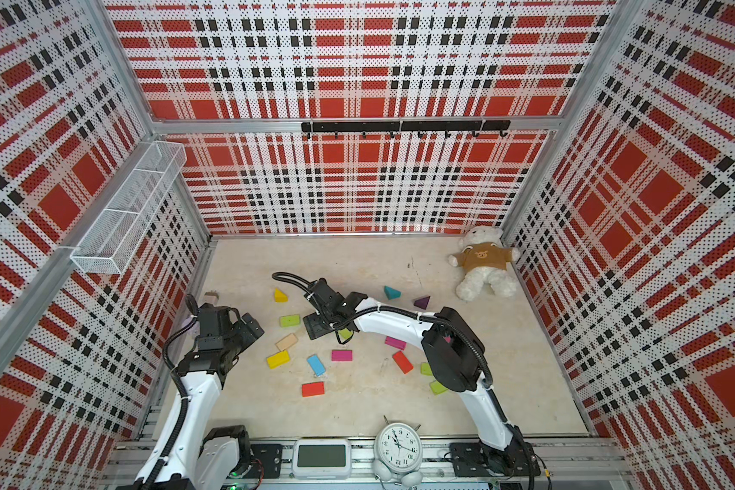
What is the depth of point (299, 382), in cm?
87.5
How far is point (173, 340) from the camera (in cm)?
60.9
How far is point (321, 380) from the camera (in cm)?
87.9
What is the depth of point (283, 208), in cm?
120.3
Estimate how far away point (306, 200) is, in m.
1.173
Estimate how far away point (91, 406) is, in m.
0.707
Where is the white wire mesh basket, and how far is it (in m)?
(106, 249), 0.693 m
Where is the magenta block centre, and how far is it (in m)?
(336, 355), 0.919 m
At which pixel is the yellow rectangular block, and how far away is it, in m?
(278, 359), 0.914 m
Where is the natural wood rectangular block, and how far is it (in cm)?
(287, 342), 94.7 cm
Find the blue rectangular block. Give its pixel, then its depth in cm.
(317, 366), 90.3 cm
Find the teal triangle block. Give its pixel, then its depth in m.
(392, 293), 1.047 m
